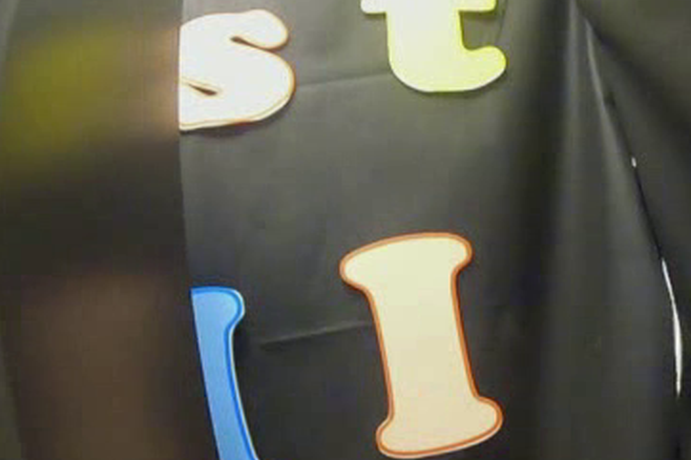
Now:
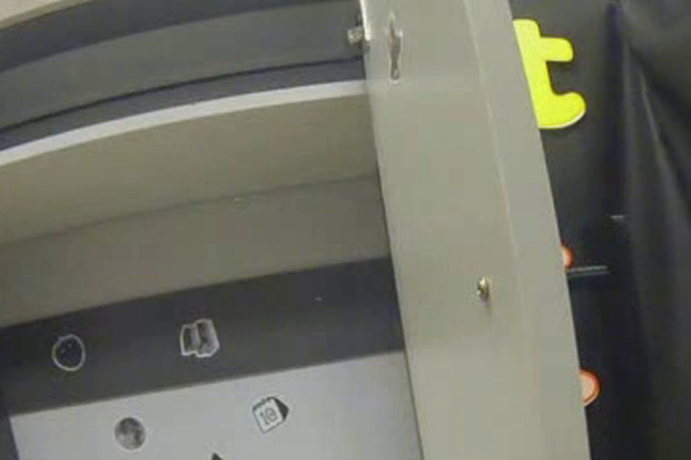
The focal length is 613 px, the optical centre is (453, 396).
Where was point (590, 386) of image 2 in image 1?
[494, 417]
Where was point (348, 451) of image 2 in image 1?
out of view
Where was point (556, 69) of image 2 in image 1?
[471, 20]
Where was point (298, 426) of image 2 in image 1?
out of view
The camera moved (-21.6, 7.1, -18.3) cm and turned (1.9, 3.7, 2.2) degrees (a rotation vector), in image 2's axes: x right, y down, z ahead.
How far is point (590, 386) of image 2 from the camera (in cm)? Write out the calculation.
In image 1: (494, 417)
Lens distortion: small
Corrected for the turn = (494, 417) rotated by (-1.9, -3.7, -2.2) degrees = (456, 436)
Shift in x = 456 - 590 = -134 px
Pixels from centre = 456 - 453 = 3 px
Depth = (focal length * move right - pixels from centre * move ahead) / shift = (613 * (-21.6) - 3 * (-18.3)) / (-134) = (-13240.8 - (-54.9)) / (-134) = -13185.9 / (-134) = 98.4 cm
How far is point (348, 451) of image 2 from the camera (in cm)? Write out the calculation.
In image 1: out of view, so can't triangulate
Depth by eye ≈ 67.0 cm
